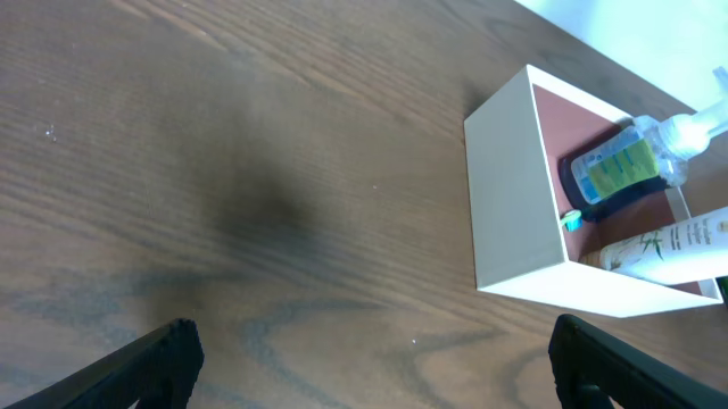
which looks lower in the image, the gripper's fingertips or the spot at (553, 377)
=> The spot at (553, 377) is lower in the image.
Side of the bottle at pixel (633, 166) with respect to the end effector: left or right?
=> I'm going with right.
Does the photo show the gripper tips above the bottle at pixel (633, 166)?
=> No.
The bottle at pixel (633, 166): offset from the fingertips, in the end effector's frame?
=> Move 0.261 meters to the right, 0.052 meters down and 0.269 meters forward.
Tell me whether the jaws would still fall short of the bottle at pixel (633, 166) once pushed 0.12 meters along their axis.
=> Yes
